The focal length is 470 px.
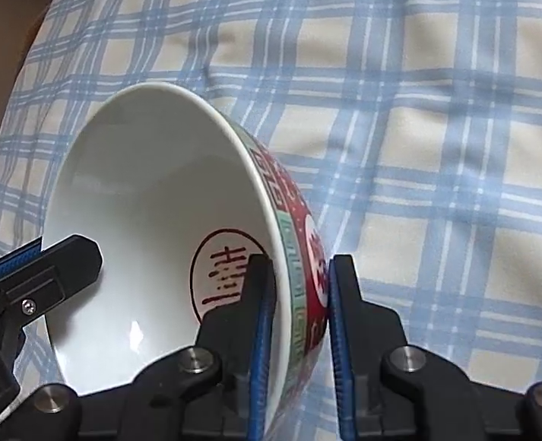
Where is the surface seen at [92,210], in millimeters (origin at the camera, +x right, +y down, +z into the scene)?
(-64, -2, 159)

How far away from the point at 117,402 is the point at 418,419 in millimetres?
52

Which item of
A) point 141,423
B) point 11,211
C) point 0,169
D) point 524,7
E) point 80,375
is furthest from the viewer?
point 0,169

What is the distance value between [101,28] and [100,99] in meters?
0.07

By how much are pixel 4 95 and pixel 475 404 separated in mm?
1273

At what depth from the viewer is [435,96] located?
0.642 ft

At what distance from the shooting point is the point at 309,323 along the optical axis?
10.8cm

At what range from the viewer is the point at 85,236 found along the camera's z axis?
16.1 cm

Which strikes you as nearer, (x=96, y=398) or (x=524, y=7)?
(x=96, y=398)

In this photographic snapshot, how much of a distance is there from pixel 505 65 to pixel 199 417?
7.41 inches

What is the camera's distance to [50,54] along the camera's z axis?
40.2cm

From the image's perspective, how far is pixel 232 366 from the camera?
0.08m

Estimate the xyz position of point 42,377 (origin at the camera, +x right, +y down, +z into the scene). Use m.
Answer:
(-0.162, 0.117, 0.294)

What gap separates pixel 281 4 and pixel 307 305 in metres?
0.20

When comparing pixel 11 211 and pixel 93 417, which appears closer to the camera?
pixel 93 417

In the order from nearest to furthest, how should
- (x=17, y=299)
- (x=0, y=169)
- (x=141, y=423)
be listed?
1. (x=141, y=423)
2. (x=17, y=299)
3. (x=0, y=169)

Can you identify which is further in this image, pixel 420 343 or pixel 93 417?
pixel 420 343

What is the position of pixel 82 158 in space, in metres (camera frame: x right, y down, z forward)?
(-0.064, -0.019, 0.149)

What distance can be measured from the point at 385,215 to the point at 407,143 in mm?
34

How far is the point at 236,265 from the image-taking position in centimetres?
15.9

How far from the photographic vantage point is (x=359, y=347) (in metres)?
0.09

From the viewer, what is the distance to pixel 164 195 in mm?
161

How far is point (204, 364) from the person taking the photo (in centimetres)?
8.1
